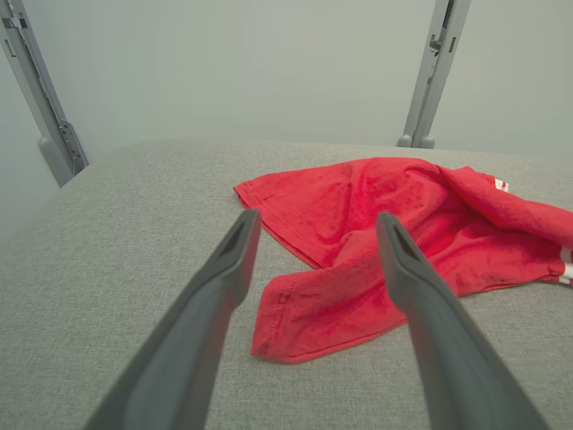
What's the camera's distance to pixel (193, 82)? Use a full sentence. The estimated depth of pixel (193, 82) from the camera is 75.7 centimetres.
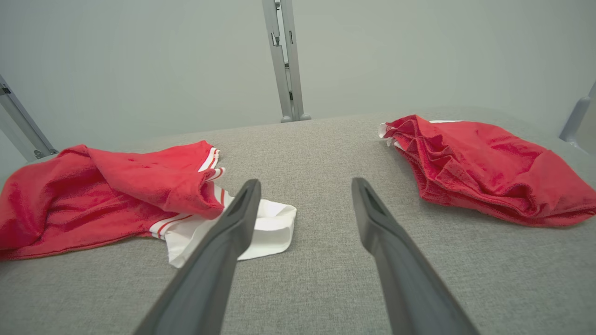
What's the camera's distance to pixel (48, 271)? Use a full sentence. The estimated depth of pixel (48, 271) from the camera is 21.4 centimetres.
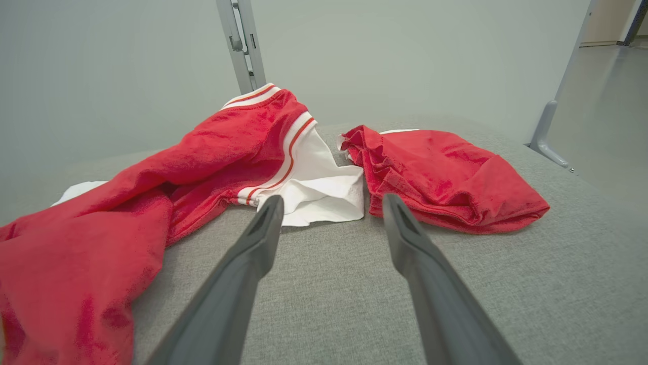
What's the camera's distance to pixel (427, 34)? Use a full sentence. The estimated depth of pixel (427, 34) from the camera is 71.4 centimetres.
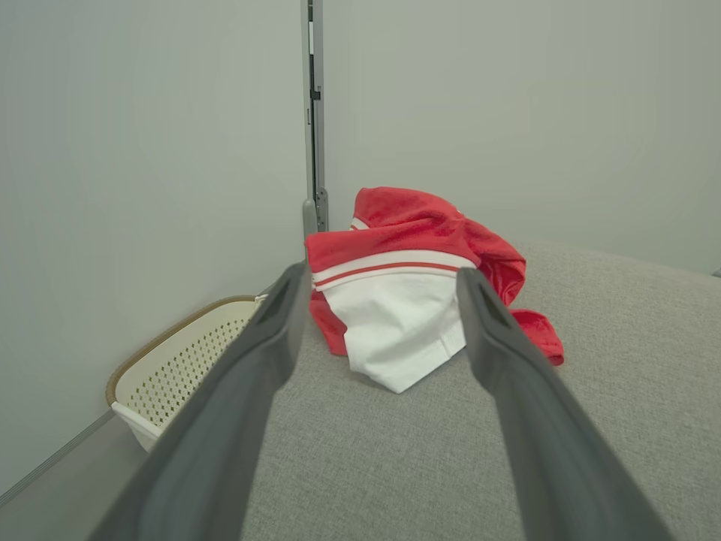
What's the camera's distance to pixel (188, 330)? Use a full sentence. The estimated depth of pixel (188, 330) from the camera is 65.6 centimetres.
